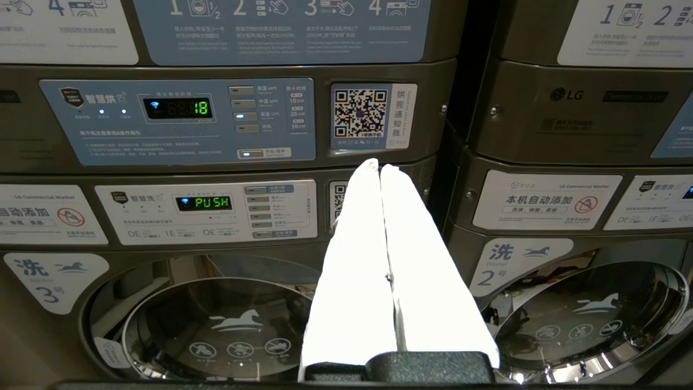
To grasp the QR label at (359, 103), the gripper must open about 6.1 centimetres.
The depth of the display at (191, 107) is 38.3 centimetres.
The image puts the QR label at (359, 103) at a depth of 40.9 centimetres.
